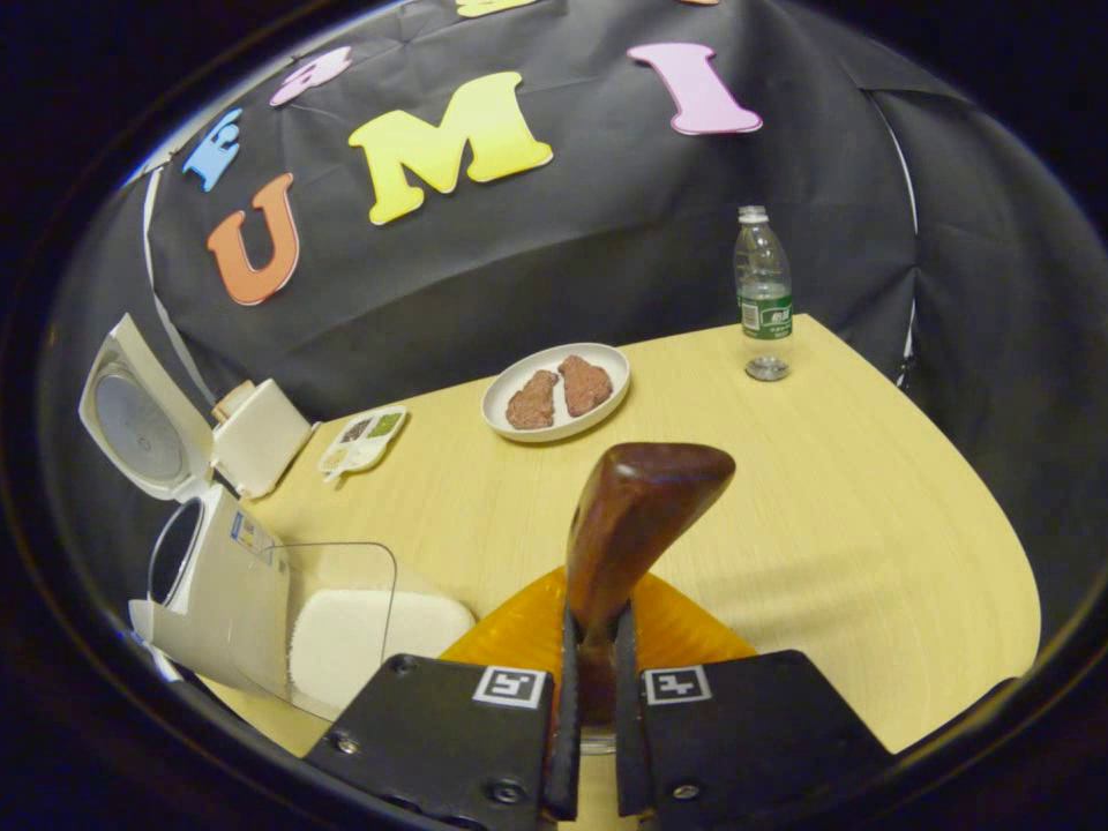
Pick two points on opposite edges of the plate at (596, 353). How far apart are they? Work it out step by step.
Actual size ~ 20.5 cm
Edges: (484, 417), (629, 369)
Size in the image = sqrt((629 - 484)**2 + (417 - 369)**2) = 153 px
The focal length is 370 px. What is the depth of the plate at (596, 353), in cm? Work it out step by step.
Distance = focal length * actual size / size in the image = 370 * 20.5 / 153 = 49.6 cm
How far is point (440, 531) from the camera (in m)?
0.348
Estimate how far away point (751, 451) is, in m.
0.324
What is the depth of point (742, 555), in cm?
24.3
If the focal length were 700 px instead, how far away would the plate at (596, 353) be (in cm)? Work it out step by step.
Distance = focal length * actual size / size in the image = 700 * 20.5 / 153 = 93.8 cm
